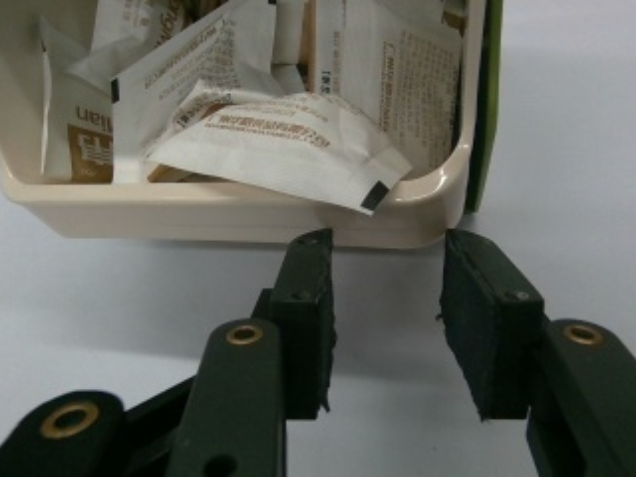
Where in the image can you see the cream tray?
(231, 211)

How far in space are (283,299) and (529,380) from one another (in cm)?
4.5

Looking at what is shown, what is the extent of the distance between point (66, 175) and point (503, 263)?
135 mm

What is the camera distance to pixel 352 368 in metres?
0.138

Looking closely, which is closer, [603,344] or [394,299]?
[603,344]

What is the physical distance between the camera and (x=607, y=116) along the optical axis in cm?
17.3

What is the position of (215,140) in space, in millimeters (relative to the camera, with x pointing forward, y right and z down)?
(92, -21, -20)

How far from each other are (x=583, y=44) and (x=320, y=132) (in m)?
0.180

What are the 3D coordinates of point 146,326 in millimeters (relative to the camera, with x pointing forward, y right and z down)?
(170, -65, 34)

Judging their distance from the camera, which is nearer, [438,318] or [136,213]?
[136,213]

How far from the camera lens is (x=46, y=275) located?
0.662ft

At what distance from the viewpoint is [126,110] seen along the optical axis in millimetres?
132

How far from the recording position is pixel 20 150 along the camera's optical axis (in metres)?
0.121

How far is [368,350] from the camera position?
14.0cm

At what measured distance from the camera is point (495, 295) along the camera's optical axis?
71mm

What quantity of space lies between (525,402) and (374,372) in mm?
66

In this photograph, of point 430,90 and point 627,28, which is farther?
point 627,28

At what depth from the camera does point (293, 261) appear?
86 millimetres
